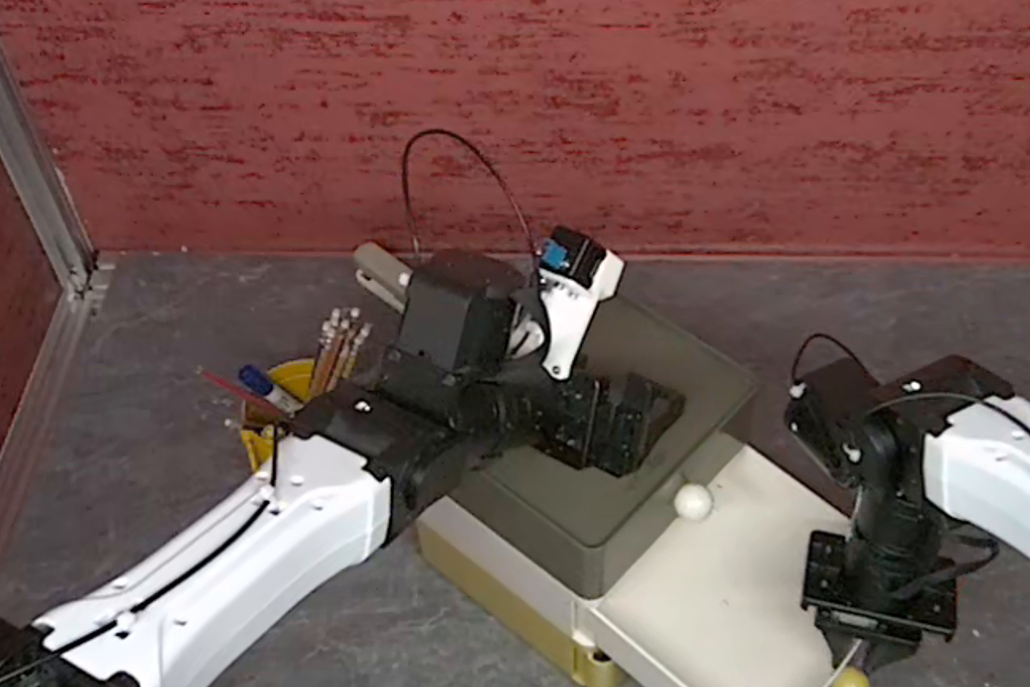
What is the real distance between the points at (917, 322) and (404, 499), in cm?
73.7
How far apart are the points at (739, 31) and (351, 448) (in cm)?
62.5
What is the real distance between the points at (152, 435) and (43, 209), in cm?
27.9
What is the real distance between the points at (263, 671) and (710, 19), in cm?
68.3
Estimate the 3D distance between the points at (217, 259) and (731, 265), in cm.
55.1
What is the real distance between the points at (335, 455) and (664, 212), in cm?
70.2
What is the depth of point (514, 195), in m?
1.197
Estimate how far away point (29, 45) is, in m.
1.062
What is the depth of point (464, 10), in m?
1.033
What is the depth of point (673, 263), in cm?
124.7
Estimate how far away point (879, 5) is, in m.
1.030
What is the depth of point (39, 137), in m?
1.135
